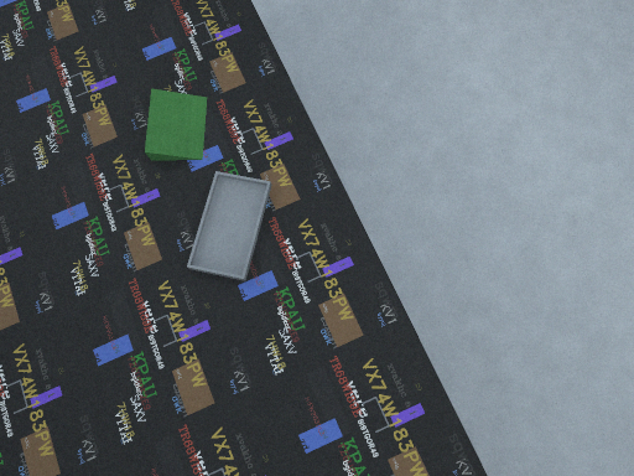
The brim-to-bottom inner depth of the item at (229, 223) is 0.8 centimetres.
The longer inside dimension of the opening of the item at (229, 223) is 12.6 centimetres.
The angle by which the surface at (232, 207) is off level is 0°.
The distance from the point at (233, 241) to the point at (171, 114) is 20.0 centimetres.
